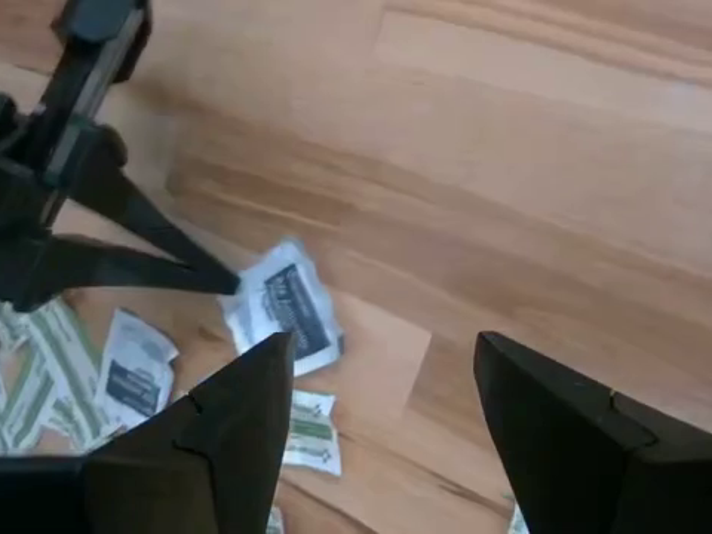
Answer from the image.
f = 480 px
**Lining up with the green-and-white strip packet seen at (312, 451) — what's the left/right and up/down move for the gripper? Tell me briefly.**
Just 2.4 centimeters to the left and 8.9 centimeters down.

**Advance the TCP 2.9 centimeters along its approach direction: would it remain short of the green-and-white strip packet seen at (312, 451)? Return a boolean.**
True

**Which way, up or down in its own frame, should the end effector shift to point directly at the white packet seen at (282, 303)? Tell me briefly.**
Go down.

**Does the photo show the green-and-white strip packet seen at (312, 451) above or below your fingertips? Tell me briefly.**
In the photo, the green-and-white strip packet seen at (312, 451) is below the fingertips.

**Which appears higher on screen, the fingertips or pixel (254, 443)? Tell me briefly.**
In the picture, the fingertips appear higher than pixel (254, 443).

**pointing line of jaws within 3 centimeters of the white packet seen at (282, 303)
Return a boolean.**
False

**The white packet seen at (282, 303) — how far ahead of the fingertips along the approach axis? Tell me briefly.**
Around 8.8 centimeters to go.

